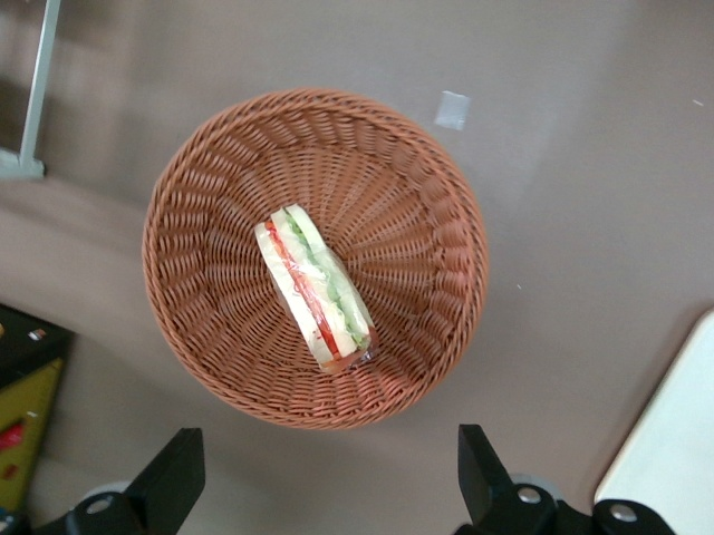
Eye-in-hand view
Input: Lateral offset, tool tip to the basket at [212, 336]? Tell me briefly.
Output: I'd say 12.7 centimeters to the left.
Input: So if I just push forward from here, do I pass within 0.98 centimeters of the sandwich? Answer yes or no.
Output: No
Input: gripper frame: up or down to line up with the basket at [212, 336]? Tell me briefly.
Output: Go down.
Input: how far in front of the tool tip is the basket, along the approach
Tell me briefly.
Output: Approx. 24.4 centimeters.
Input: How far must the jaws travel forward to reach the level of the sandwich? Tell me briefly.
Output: 17.5 centimeters in the pointing direction.
